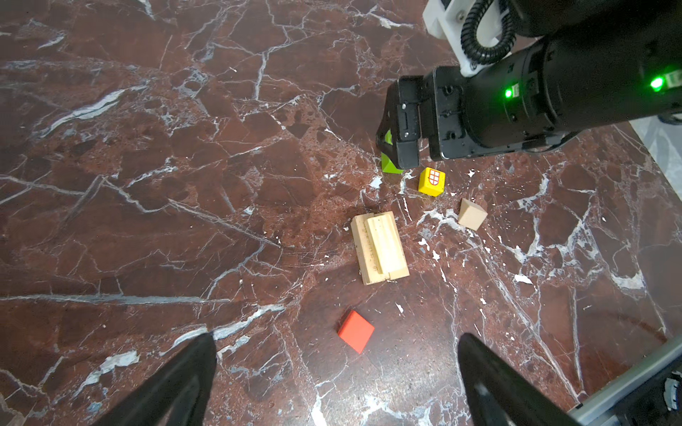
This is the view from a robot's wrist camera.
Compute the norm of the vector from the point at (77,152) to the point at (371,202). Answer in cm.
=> 36.1 centimetres
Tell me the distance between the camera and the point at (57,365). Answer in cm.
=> 22.7 centimetres
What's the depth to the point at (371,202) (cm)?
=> 33.0 centimetres
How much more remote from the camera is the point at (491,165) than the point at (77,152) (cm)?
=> 10.4 centimetres
